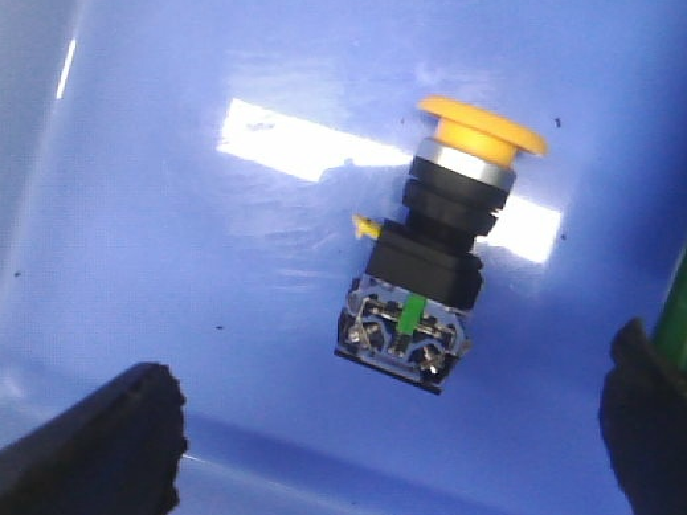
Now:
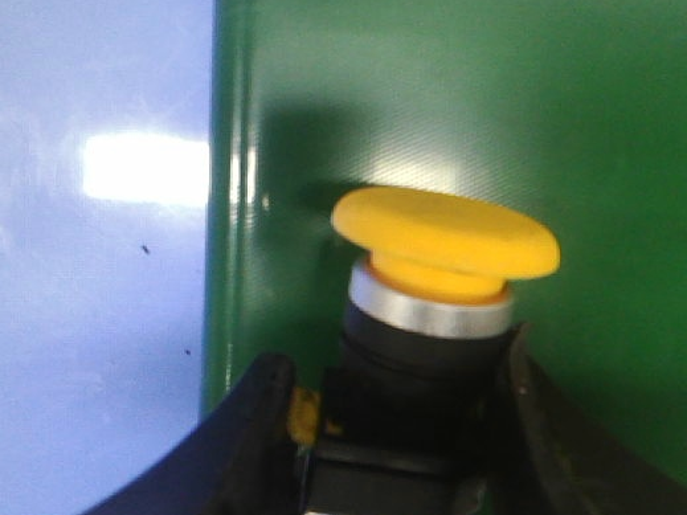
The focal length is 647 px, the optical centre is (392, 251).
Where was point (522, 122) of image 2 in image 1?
out of view
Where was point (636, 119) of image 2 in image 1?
out of view
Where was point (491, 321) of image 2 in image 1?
moved
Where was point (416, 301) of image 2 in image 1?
moved
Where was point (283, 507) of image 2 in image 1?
on the gripper
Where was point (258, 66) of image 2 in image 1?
out of view
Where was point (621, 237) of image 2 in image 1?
out of view
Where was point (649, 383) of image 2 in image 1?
out of view
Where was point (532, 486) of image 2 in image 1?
on the gripper
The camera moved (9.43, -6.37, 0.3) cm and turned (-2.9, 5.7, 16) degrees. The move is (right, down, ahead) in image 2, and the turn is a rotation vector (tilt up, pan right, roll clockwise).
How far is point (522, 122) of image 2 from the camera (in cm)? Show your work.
In image 1: out of view, so can't triangulate
Depth by eye: about 14.9 cm
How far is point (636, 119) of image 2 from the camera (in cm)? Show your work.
In image 1: out of view, so can't triangulate
Depth by eye: about 15.2 cm
